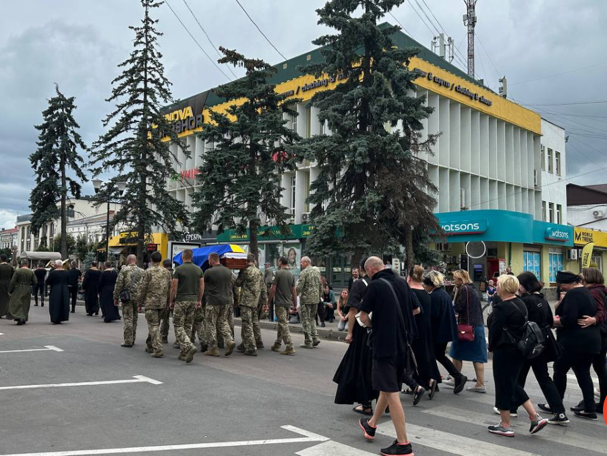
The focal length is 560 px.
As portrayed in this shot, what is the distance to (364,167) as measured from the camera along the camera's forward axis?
20.8 metres

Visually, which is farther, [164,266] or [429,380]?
[164,266]

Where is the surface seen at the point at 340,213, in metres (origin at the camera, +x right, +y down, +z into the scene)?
(1.28, -0.50, 19.80)

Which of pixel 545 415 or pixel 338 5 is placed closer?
pixel 545 415

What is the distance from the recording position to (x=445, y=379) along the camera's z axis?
8949mm

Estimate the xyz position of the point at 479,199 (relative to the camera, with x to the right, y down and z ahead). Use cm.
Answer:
(1144, -185, 3721)

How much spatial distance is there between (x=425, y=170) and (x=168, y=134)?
1396 cm

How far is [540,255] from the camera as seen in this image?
113 feet

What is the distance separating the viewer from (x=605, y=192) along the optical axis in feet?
175

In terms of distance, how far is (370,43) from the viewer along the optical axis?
809 inches

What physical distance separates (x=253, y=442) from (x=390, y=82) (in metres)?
17.7

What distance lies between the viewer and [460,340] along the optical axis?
7778mm

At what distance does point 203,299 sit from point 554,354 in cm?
628

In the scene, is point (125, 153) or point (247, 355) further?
point (125, 153)

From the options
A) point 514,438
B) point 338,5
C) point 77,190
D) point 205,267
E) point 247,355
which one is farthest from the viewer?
point 77,190

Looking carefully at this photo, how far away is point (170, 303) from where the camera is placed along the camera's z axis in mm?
9998

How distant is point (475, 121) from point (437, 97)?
4.70 meters

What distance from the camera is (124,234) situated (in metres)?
29.7

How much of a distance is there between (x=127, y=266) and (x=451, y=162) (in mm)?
25885

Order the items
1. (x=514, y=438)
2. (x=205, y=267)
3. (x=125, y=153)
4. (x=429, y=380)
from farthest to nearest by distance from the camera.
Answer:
(x=125, y=153) > (x=205, y=267) > (x=429, y=380) > (x=514, y=438)

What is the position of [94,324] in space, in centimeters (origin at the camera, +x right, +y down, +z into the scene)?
(-594, 274, 1564)

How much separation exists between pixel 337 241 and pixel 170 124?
13.1m

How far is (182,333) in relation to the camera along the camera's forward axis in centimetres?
974
